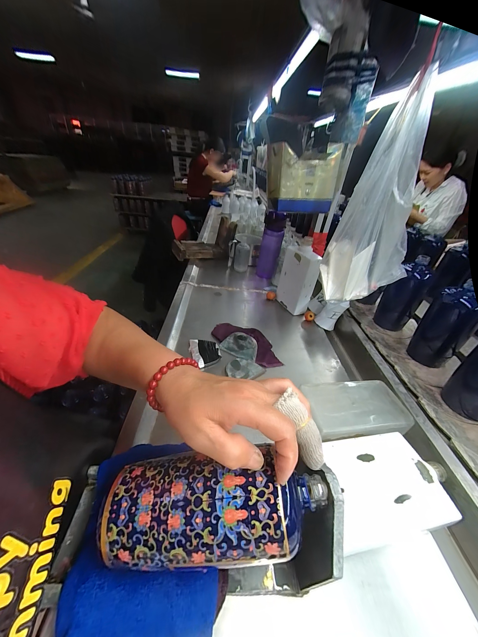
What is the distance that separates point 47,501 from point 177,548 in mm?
111

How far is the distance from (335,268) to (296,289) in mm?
204

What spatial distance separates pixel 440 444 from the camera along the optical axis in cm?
34.9

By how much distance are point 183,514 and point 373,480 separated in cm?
24.4

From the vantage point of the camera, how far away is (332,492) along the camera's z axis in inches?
7.79

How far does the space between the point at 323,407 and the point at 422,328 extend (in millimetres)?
331

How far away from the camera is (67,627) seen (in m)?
0.173

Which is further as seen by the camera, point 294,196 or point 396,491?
point 294,196

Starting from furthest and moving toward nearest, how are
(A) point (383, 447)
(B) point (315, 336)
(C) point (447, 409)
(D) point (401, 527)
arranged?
(B) point (315, 336) > (C) point (447, 409) > (A) point (383, 447) > (D) point (401, 527)

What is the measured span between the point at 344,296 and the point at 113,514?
1.566 ft

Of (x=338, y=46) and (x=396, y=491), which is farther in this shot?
(x=338, y=46)

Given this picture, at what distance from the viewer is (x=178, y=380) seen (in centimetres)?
20.5

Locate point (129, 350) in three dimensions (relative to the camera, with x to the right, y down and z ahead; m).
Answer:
(-0.119, 0.035, 0.248)

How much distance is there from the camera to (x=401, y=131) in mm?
335

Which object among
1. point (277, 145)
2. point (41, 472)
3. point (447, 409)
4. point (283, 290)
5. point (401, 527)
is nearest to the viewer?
point (41, 472)

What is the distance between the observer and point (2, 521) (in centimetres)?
15.2

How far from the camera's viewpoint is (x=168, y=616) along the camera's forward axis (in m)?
0.183

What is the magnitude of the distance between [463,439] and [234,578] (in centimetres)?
39.9

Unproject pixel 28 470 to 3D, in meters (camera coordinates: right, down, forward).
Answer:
(-0.164, 0.119, 0.178)

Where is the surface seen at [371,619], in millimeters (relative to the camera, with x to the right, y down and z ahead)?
(131, 299, 225)

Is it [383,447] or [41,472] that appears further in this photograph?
[383,447]

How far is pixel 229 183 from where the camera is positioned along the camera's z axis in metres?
2.341

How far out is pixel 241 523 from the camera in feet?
0.562
